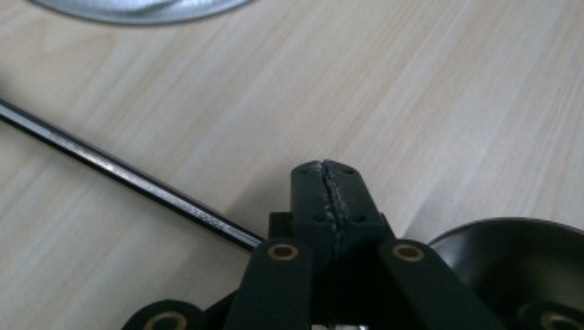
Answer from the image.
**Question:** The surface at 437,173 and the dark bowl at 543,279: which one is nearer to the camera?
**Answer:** dark bowl at 543,279

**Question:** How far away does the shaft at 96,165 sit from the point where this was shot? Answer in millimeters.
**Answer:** 114

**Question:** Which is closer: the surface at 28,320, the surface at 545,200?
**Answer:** surface at 28,320

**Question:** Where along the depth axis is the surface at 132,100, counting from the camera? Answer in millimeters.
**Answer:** 123

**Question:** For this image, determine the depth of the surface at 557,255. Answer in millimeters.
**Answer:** 98

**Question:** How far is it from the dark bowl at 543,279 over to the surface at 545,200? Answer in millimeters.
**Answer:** 46

